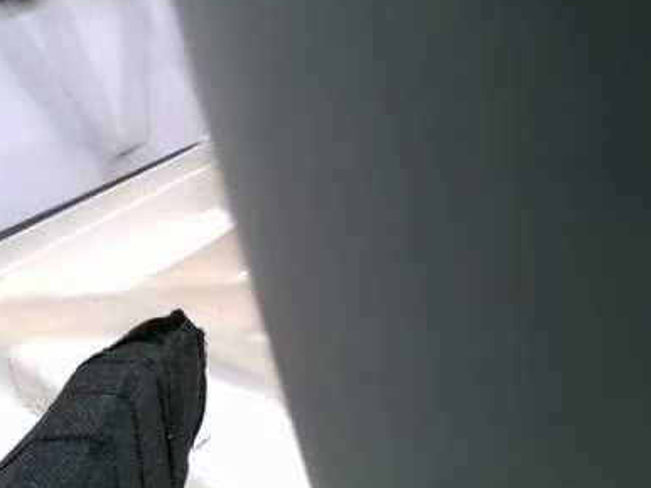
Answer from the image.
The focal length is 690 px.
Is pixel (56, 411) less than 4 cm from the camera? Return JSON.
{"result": false}
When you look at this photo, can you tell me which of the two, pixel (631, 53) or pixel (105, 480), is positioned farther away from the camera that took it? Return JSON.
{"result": "pixel (105, 480)"}
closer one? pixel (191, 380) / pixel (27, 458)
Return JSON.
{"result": "pixel (27, 458)"}
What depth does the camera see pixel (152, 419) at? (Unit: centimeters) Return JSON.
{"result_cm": 8.1}
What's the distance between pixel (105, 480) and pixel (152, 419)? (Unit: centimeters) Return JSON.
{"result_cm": 1.4}
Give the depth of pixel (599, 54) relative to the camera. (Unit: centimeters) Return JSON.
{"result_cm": 3.9}
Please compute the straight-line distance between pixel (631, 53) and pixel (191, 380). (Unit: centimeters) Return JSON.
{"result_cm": 7.8}
